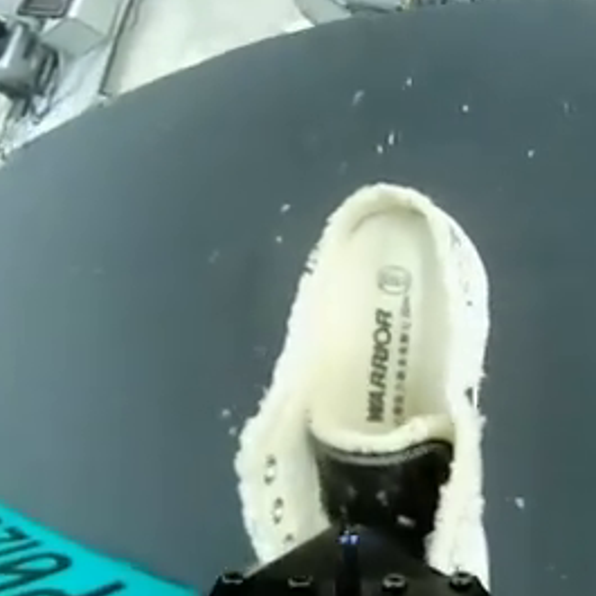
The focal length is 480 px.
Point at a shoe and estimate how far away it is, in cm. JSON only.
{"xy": [340, 457], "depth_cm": 16.1}
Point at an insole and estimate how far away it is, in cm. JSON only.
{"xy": [381, 311], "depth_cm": 21.3}
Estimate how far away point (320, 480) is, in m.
0.171
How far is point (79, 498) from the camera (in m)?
0.346
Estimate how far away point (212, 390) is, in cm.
28.5
